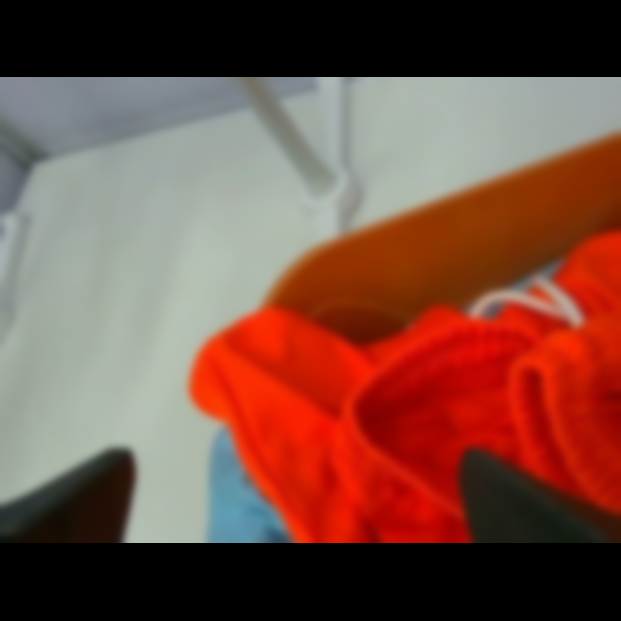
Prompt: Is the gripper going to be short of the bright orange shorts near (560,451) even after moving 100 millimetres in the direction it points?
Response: Nope.

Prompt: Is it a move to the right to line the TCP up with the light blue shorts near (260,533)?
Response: Nope.

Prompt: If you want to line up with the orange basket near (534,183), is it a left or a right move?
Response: Right.

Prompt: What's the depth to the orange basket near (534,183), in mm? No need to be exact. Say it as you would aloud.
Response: Three hundred forty-two millimetres.

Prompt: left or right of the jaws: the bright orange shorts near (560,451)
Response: Right.

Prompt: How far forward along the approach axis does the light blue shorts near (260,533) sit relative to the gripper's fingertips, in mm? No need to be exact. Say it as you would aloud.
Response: Fifty-eight millimetres.

